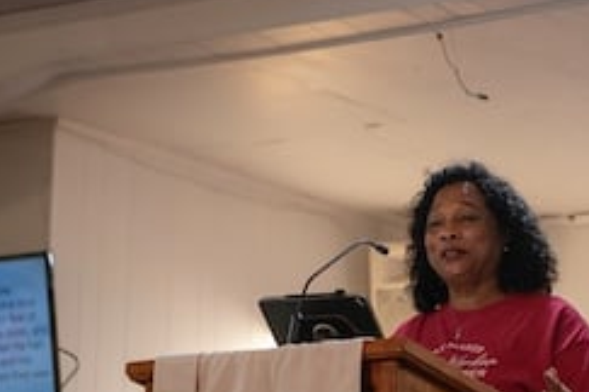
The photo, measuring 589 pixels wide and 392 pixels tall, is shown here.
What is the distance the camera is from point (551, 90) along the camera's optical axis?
722 centimetres

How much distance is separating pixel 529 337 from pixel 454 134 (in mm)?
4162

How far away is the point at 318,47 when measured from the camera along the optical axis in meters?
6.59

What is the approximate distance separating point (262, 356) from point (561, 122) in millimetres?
4626

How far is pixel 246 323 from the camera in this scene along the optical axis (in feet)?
28.5

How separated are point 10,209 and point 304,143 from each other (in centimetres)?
123

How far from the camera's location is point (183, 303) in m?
8.33

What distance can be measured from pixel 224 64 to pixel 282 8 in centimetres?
75

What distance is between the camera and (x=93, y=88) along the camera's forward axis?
733 centimetres

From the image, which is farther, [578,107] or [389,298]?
[389,298]

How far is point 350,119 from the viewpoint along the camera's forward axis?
25.2ft

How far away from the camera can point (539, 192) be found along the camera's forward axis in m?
8.87

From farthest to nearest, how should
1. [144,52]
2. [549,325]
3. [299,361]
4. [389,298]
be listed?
[389,298] → [144,52] → [549,325] → [299,361]

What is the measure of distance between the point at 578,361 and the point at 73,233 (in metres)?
4.34

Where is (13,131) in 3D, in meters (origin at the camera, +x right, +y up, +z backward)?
(-1.11, 0.25, -7.84)

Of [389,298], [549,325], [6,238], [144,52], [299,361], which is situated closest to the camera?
[299,361]

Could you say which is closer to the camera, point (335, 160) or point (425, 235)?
point (425, 235)

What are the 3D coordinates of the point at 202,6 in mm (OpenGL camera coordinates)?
(-296, 615, -6374)

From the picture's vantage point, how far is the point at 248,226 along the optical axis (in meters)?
8.75

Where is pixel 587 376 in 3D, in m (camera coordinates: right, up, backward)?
(0.56, -0.34, -3.68)

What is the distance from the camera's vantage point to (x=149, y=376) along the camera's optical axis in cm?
334

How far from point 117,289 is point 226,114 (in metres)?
0.88
